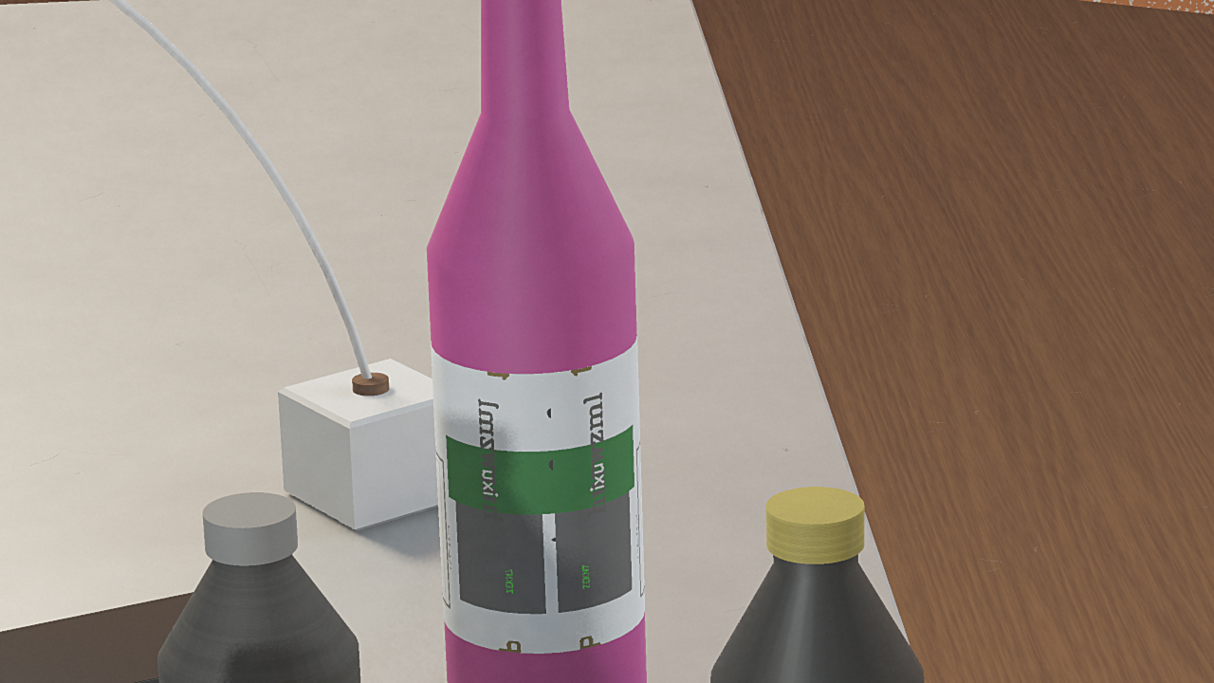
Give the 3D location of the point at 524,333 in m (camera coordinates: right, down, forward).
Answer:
(-0.029, -0.003, 1.420)

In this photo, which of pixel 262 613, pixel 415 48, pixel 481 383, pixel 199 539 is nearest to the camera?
pixel 262 613

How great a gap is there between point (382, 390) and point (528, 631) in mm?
257

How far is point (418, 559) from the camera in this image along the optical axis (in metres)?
1.651

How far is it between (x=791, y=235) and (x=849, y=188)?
6.30 inches

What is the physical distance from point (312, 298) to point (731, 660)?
0.778 m

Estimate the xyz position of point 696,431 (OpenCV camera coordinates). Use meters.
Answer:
(0.040, 0.040, 1.779)

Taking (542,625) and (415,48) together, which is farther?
(415,48)

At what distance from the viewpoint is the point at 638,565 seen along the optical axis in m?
1.480

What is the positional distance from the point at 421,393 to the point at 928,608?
4.639ft

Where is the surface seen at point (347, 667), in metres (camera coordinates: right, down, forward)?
(-0.084, 0.105, 1.281)

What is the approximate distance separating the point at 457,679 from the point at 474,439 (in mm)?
102

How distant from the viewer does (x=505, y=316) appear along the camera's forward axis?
141.9cm

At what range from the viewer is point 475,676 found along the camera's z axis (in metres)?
1.477

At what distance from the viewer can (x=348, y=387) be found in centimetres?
170.3

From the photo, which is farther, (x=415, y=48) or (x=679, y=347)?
(x=415, y=48)

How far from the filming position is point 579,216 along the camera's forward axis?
142.0cm

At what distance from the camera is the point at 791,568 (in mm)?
1203

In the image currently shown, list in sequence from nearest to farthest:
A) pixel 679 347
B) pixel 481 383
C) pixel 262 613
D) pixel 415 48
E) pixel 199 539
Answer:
pixel 262 613 < pixel 481 383 < pixel 199 539 < pixel 679 347 < pixel 415 48

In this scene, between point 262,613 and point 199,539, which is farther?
point 199,539

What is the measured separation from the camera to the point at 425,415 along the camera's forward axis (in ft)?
5.526

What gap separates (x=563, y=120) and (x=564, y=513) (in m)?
0.144

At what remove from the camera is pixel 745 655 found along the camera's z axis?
1.210 metres
